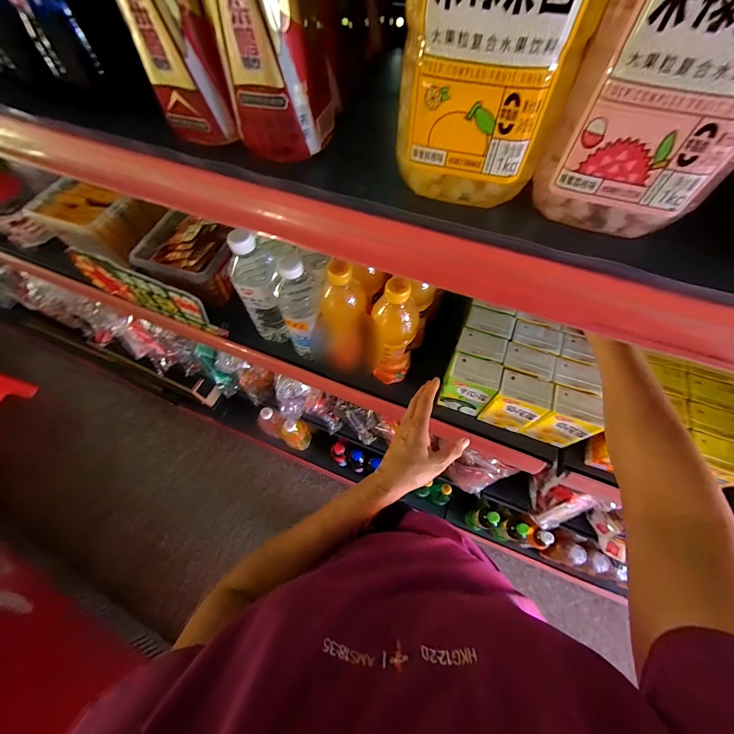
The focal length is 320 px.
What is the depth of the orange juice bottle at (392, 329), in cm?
45.2
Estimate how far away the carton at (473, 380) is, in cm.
47.4
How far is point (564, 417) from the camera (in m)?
0.425
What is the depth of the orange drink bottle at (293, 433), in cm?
121.6
